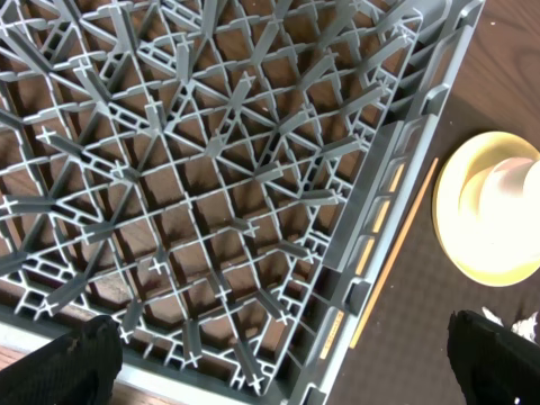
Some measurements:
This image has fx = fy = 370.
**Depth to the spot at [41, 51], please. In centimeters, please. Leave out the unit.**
32.9

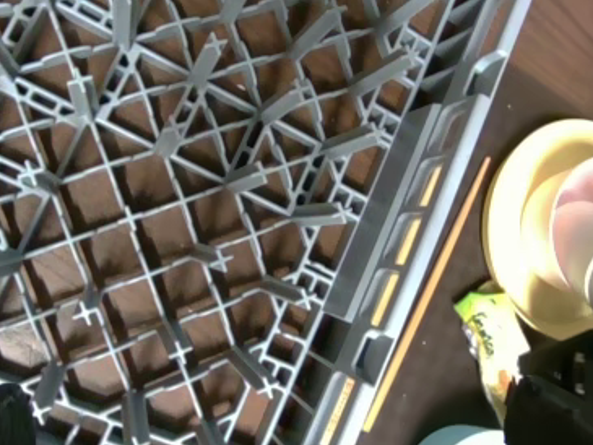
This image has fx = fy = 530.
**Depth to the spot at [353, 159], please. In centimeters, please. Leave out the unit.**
40.2

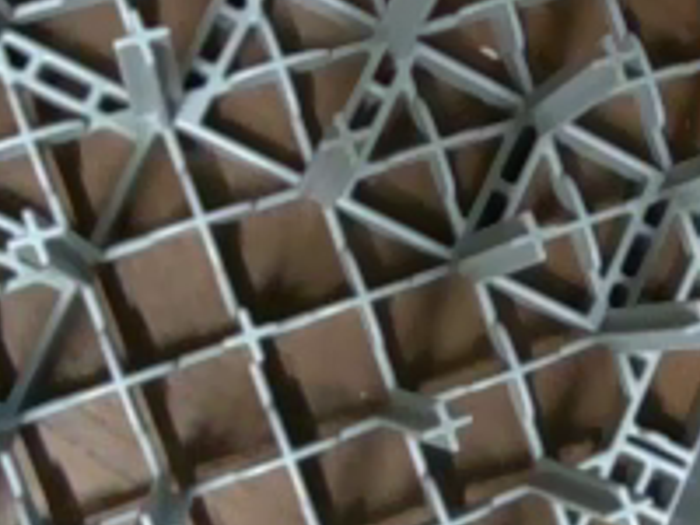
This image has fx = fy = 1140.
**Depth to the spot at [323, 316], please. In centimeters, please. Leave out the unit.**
36.4

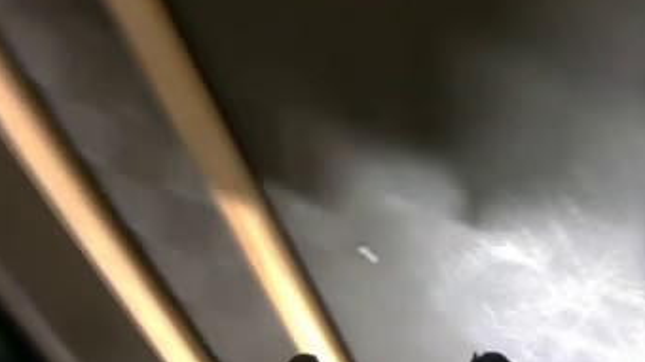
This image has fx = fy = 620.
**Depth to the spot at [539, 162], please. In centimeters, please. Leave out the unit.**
10.9

